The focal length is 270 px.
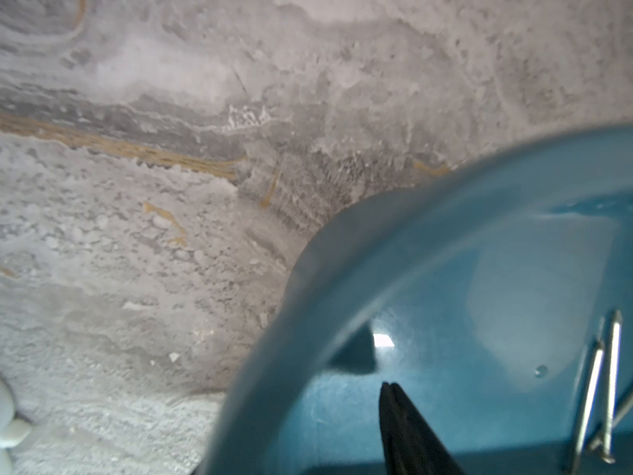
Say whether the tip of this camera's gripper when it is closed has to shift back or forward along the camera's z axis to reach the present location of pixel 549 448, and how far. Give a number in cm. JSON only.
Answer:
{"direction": "forward", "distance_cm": 2.4}

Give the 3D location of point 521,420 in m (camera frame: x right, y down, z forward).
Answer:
(0.091, 0.075, 0.113)

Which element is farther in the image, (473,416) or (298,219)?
(473,416)

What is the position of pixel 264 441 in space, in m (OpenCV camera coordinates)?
(-0.015, 0.056, 0.078)

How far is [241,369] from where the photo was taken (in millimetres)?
96

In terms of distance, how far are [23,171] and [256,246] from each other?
0.066 meters

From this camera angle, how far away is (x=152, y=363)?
0.314ft

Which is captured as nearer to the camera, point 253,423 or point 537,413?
point 253,423

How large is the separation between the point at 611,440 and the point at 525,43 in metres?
0.171

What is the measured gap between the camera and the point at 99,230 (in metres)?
0.083

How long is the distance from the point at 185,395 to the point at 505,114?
0.146 metres

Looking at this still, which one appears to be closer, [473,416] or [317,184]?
[317,184]

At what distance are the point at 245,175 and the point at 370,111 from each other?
0.141 ft

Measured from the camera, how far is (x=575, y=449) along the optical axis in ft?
0.393

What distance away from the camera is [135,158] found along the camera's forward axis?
79 mm

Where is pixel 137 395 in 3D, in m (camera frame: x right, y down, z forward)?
(-0.065, 0.054, 0.098)

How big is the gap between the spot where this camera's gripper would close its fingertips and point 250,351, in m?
0.030

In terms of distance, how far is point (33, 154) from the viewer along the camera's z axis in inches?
3.02

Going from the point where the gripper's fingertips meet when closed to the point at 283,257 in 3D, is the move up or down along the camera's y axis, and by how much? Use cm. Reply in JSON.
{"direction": "up", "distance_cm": 4.5}

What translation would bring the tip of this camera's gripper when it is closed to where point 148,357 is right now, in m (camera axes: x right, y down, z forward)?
(-0.062, -0.012, 0.000)

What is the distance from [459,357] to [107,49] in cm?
14.4

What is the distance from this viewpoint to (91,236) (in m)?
0.083

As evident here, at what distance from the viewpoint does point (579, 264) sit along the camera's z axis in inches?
3.63

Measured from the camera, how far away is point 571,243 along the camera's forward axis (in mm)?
89
